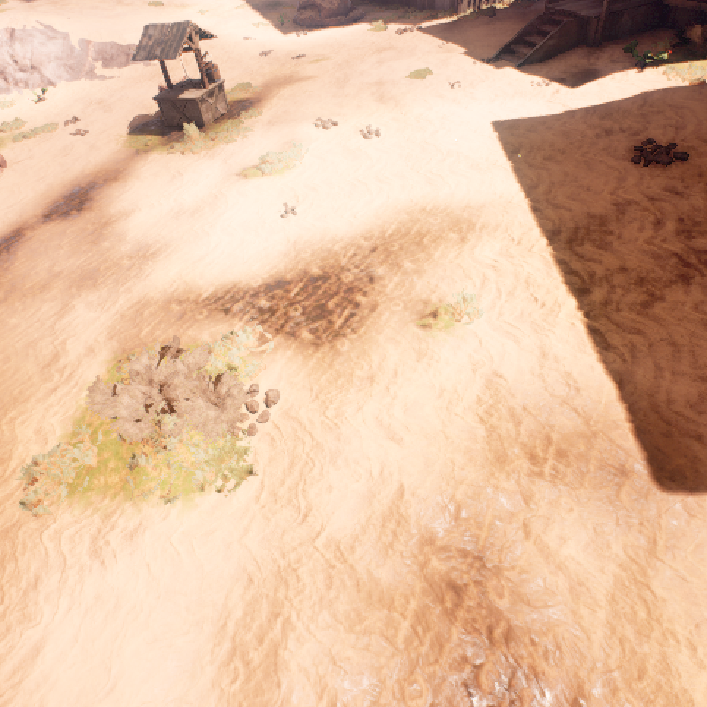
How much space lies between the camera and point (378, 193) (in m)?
8.59

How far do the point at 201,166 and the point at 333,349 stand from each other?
706 cm

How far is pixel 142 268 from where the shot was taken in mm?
7649

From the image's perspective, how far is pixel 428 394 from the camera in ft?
17.5

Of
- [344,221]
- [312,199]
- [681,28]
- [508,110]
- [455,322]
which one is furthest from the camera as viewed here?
[681,28]

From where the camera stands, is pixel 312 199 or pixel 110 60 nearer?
pixel 312 199

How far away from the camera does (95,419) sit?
554 cm

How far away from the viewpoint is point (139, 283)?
290 inches

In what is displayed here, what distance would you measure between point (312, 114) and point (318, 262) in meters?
6.49

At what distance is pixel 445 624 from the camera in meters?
3.88

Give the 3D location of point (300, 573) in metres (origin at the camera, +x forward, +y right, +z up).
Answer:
(4.18, -0.48, -1.91)

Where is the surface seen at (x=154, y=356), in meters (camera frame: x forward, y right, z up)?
(5.78, -2.55, -0.03)

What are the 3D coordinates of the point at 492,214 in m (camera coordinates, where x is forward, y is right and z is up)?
(7.72, 2.23, 2.28)

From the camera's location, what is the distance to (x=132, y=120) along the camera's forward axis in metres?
13.3

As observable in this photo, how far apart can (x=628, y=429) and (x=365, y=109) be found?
9913 millimetres

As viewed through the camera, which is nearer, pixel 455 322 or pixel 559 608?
pixel 559 608

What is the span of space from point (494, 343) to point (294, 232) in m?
3.98

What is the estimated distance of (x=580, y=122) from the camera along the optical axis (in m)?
9.67

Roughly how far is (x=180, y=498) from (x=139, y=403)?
1281mm

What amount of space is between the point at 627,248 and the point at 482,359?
118 inches

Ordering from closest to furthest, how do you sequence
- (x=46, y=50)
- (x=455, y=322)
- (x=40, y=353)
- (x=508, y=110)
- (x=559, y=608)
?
(x=559, y=608)
(x=455, y=322)
(x=40, y=353)
(x=508, y=110)
(x=46, y=50)

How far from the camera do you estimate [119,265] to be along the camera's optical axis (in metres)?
7.89

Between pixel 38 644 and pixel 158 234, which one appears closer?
pixel 38 644
